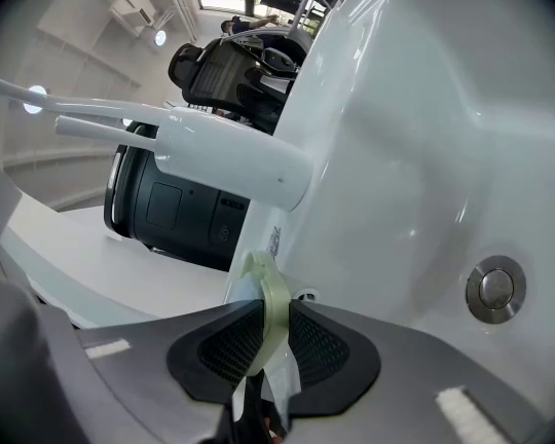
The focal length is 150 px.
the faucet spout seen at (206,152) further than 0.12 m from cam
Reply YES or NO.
NO

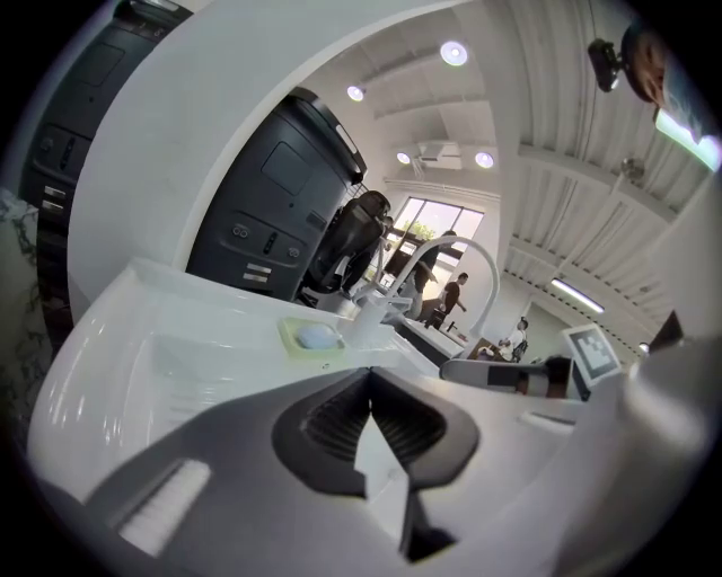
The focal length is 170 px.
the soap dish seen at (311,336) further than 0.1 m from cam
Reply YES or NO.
YES

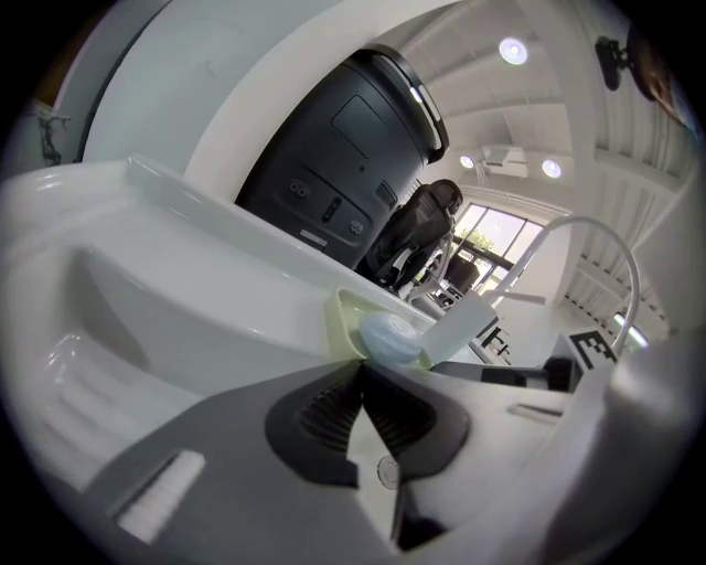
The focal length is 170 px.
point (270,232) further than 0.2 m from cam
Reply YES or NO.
NO

